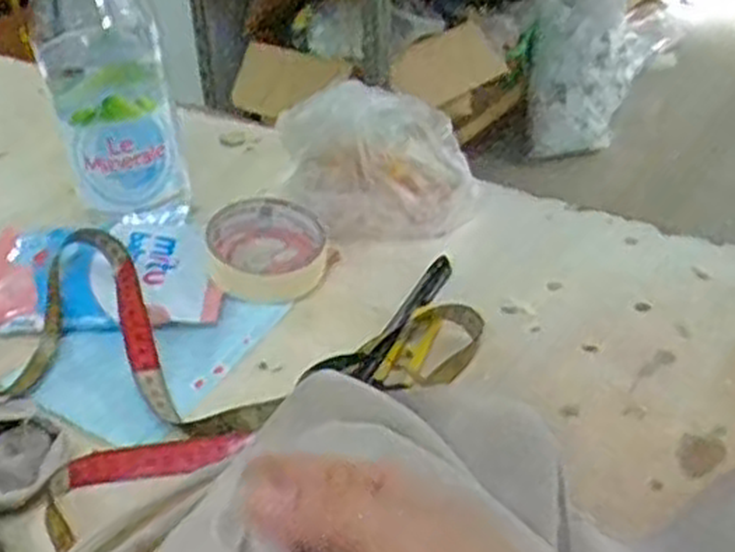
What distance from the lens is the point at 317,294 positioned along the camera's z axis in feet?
1.940

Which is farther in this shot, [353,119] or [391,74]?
[391,74]

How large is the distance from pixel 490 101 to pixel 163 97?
1.596 meters

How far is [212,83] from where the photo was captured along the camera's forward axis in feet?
6.547

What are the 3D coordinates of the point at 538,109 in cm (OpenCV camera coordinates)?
(44.5, -43.3, 231.2)

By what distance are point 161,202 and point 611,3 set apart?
2180 mm

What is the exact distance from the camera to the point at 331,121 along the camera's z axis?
597 millimetres

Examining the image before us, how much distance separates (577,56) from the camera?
228.4cm

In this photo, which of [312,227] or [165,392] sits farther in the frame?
[312,227]

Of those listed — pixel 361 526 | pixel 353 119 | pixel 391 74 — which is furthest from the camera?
pixel 391 74

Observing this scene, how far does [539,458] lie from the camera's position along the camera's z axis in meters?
0.406

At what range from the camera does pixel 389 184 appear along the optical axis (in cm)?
60.1

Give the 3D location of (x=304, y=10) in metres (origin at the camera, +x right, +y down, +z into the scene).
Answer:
(-0.137, -0.575, 1.891)

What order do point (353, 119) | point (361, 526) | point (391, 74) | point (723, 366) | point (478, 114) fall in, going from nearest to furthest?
point (361, 526) → point (723, 366) → point (353, 119) → point (391, 74) → point (478, 114)

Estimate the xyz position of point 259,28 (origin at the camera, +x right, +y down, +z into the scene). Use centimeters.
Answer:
(-24.0, -55.0, 193.8)

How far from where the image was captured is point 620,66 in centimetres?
249.4

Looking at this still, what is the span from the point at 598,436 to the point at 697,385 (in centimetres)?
7.0

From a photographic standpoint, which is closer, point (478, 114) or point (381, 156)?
point (381, 156)

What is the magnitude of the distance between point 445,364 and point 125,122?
27.4 cm

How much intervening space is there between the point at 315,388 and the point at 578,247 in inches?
10.22

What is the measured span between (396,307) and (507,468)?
20.4 centimetres

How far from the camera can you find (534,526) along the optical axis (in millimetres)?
371

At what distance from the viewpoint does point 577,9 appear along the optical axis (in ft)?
7.809
